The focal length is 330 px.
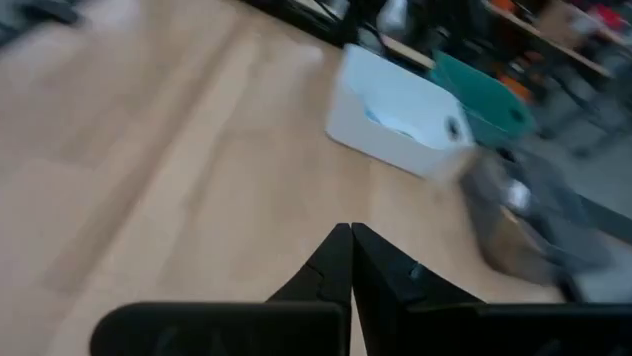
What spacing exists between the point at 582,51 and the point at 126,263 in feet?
12.225

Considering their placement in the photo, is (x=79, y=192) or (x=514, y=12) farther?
(x=514, y=12)

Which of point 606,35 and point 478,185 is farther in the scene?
point 606,35

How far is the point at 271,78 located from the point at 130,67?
0.184m

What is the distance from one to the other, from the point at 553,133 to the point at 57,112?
386.6 centimetres

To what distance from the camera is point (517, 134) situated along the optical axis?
0.604 meters

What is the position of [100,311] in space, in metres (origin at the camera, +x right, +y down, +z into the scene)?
(-0.148, 0.092, 0.221)

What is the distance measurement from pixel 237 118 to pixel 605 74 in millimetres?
3650

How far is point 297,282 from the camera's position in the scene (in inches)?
2.56

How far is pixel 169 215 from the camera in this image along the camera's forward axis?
0.933 ft

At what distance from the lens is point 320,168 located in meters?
0.402

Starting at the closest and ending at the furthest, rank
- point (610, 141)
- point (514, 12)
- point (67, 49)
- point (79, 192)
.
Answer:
point (79, 192) < point (67, 49) < point (514, 12) < point (610, 141)

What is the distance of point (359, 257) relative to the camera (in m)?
0.084

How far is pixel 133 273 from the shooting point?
24.4 centimetres

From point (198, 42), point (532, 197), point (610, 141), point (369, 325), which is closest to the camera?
point (369, 325)

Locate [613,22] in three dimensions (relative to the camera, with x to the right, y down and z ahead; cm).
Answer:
(274.2, -143.4, 292.6)

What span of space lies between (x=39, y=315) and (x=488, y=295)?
1.411 feet

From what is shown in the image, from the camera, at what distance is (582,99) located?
3.077 m

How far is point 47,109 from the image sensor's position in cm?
29.9

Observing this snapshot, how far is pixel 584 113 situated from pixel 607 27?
0.740 metres

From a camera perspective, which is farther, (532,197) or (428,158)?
(532,197)

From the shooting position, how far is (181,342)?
3.5 centimetres

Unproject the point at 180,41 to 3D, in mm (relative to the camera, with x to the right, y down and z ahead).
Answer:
(-187, -189, 445)
